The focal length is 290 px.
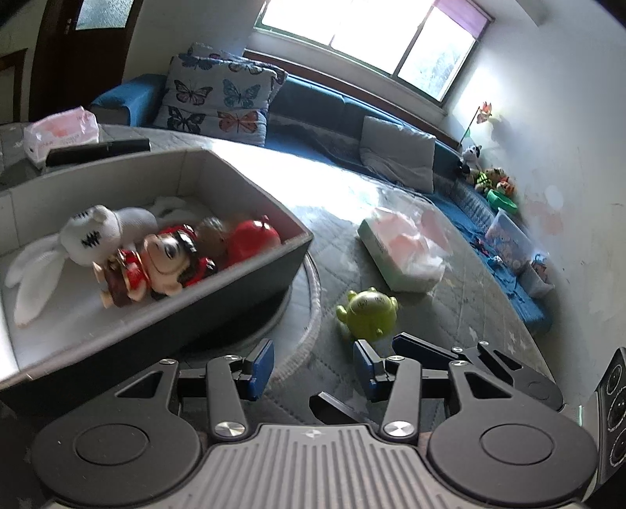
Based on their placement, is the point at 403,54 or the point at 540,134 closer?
the point at 540,134

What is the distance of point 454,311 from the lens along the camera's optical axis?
0.403 metres

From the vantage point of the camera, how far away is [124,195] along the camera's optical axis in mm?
262

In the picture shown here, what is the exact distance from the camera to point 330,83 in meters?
1.882

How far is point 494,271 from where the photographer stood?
144.7 cm

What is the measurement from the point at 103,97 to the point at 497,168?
2.643 m

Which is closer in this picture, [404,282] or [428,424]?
[428,424]

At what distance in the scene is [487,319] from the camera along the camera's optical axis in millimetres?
428

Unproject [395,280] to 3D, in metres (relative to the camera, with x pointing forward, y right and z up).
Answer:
(0.354, 0.100, -0.007)

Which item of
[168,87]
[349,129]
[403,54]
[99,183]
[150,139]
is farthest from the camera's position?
[403,54]

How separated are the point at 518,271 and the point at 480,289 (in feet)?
4.700

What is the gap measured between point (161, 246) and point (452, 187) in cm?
244.9

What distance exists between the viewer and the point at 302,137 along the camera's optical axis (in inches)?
66.87

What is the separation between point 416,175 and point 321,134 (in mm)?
712

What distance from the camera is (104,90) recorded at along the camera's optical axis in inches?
50.26

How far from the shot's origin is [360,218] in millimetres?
486

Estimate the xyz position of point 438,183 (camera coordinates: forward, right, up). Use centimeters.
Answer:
(211.9, 99.8, 73.9)

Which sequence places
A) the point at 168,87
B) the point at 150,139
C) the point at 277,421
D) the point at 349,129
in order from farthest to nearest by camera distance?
the point at 349,129 > the point at 168,87 > the point at 150,139 > the point at 277,421

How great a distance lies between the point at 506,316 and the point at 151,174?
62.2cm

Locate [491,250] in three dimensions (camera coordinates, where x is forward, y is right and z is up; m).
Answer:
(1.654, 1.161, 0.164)

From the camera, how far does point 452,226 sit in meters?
0.679

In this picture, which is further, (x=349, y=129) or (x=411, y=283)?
(x=349, y=129)

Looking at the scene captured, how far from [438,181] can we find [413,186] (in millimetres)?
431
